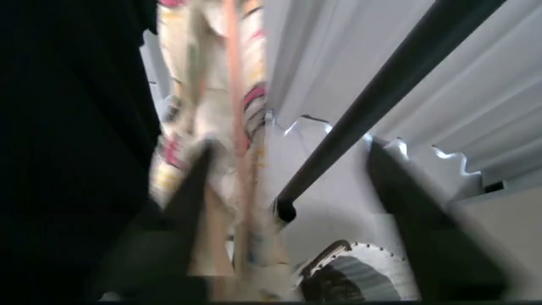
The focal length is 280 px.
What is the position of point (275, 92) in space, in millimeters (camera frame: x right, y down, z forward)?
(28, -239, 1113)

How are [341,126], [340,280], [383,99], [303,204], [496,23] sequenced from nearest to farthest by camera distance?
[383,99], [341,126], [496,23], [340,280], [303,204]

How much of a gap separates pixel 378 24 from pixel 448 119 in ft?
1.910

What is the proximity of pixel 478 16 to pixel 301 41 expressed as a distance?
0.808 m

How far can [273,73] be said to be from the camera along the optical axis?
3.353 ft

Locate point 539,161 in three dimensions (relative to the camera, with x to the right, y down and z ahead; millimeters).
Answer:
(1164, 43, 1156)

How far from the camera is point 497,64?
0.847 meters

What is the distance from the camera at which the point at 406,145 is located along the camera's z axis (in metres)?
1.364

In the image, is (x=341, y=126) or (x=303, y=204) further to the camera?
(x=303, y=204)

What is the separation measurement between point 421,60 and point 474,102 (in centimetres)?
114.1

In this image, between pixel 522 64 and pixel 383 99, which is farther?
pixel 522 64

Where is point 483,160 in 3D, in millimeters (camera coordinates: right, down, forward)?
(1085, 46, 1356)

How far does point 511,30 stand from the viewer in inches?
29.31

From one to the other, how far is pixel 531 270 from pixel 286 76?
3.659ft

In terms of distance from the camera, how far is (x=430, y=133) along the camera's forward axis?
123.5 centimetres

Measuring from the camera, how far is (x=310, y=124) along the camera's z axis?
1.323 metres

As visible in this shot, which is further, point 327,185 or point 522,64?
point 327,185

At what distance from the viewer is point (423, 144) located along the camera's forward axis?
1312 mm

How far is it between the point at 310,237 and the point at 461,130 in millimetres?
832

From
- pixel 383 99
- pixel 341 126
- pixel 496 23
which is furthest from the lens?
pixel 496 23

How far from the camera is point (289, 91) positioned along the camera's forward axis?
1.050m

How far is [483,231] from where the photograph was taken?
3.700ft

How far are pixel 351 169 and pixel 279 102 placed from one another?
46.2cm
